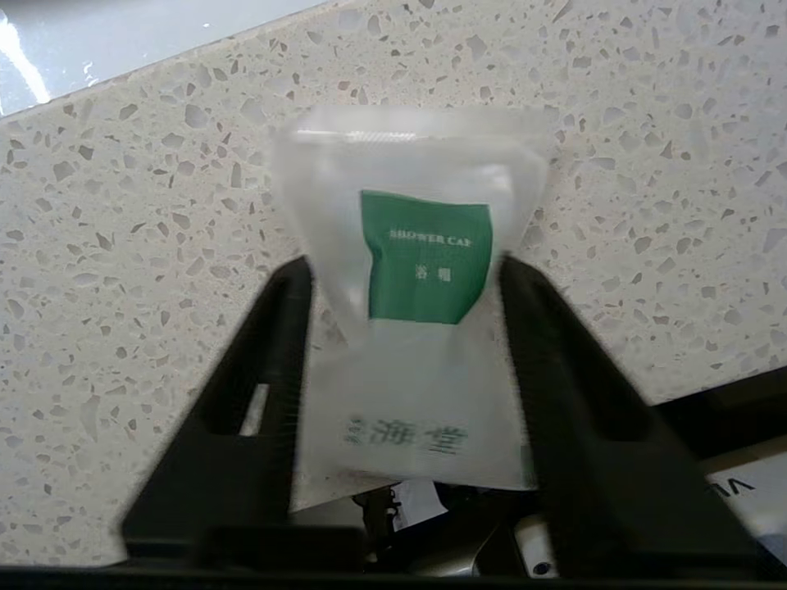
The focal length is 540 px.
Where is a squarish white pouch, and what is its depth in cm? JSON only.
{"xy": [412, 183], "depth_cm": 11.4}
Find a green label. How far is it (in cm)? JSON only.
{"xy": [426, 236], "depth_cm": 10.9}
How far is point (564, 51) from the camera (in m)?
0.129
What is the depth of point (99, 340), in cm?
14.6
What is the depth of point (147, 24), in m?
0.250
